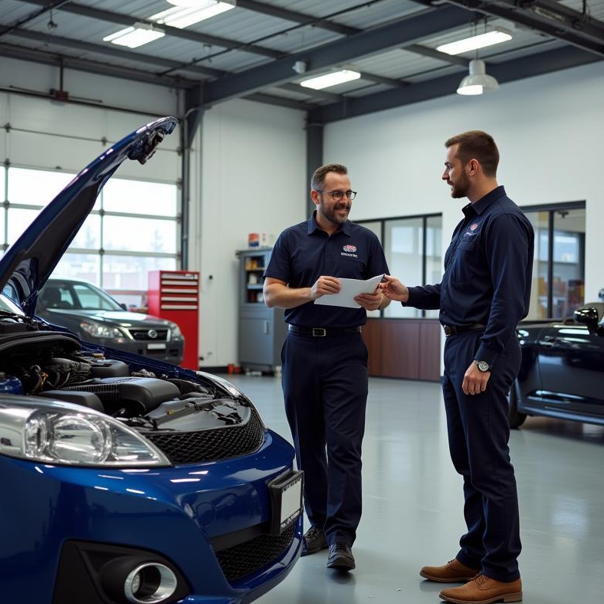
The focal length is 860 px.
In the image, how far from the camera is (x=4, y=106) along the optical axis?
38.4 ft

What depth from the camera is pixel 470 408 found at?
115 inches

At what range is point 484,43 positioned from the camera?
1003 centimetres

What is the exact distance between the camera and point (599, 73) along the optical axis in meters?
11.0

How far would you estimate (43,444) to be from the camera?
6.26 feet

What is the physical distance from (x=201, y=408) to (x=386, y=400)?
753 centimetres

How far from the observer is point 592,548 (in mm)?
3616

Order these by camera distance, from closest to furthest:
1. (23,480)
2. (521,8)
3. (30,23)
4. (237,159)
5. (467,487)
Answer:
(23,480), (467,487), (521,8), (30,23), (237,159)

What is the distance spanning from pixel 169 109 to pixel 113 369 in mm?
11341

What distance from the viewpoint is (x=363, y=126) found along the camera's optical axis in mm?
14107

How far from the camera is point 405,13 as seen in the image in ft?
34.3

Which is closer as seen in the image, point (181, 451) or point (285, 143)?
point (181, 451)

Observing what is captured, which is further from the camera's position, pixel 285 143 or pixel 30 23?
pixel 285 143

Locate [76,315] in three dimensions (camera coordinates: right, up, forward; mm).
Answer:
(-2563, -153, 9697)

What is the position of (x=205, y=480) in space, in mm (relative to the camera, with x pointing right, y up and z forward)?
(-237, -440, 2086)

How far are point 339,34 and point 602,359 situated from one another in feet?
21.3

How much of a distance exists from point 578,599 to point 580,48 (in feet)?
30.0

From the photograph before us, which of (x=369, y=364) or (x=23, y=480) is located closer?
(x=23, y=480)

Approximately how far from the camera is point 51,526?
1842 mm

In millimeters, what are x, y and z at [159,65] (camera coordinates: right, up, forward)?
(-2106, 3478, 12728)

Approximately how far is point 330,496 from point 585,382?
149 inches

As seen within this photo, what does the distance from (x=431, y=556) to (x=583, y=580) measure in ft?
1.94

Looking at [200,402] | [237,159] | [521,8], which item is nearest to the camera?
[200,402]
